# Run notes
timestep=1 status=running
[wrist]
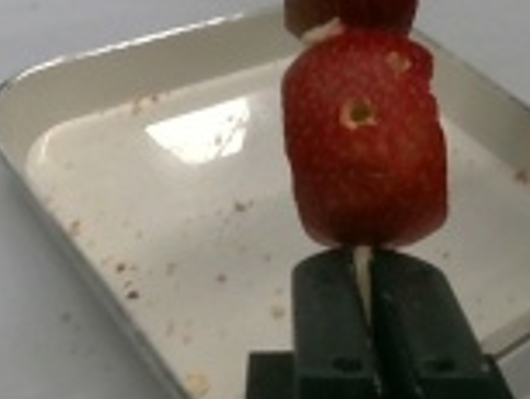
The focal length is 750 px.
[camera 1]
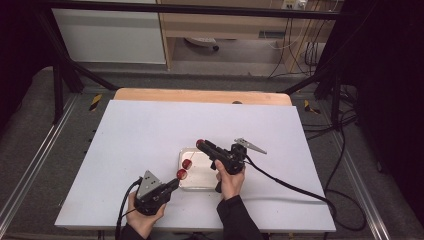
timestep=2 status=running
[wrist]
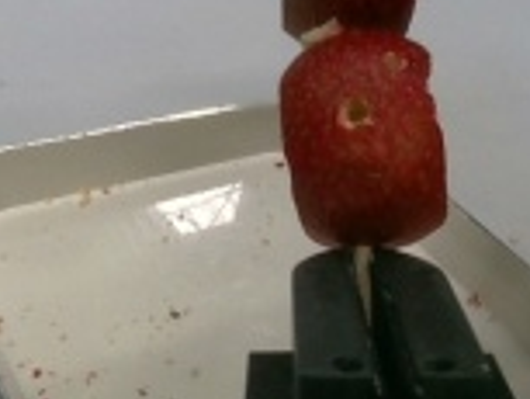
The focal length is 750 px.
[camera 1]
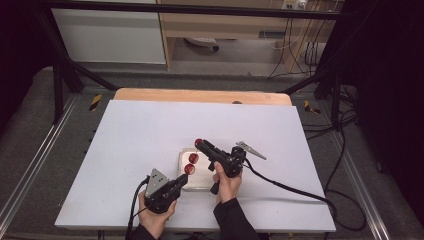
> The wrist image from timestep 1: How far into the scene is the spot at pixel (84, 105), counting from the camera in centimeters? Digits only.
23.9
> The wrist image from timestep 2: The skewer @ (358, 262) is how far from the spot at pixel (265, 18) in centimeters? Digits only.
29.1
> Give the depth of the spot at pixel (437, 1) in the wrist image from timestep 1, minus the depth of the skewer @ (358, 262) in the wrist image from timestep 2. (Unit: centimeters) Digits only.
23.5
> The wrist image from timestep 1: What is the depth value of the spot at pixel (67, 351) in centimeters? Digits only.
17.5
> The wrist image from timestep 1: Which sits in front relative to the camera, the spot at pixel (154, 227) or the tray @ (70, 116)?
spot at pixel (154, 227)
